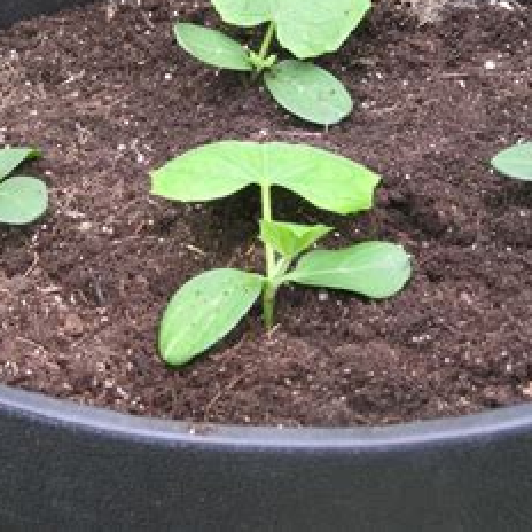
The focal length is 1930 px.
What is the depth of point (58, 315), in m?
0.67
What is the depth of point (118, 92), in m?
0.79
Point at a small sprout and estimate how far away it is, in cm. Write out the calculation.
Location: (278, 237)
Opposite edges: (161, 319), (379, 180)
Apparent span = sqrt((379 - 161)**2 + (319 - 180)**2) = 259 px
Real span ~ 9.0 cm
Depth = focal length * real span / apparent span = 1930 * 9.0 / 259 = 67.1 cm
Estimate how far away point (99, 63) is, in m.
0.81
